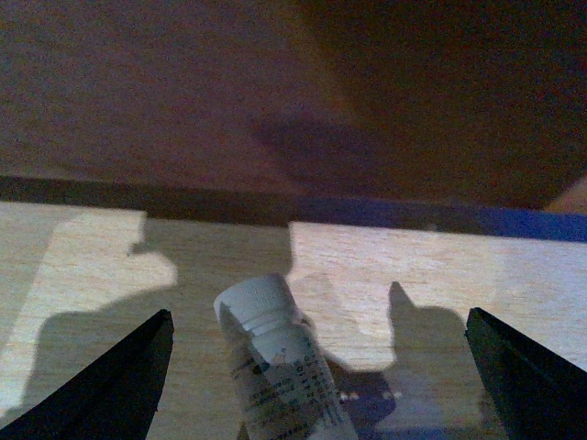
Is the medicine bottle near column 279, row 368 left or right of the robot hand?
left

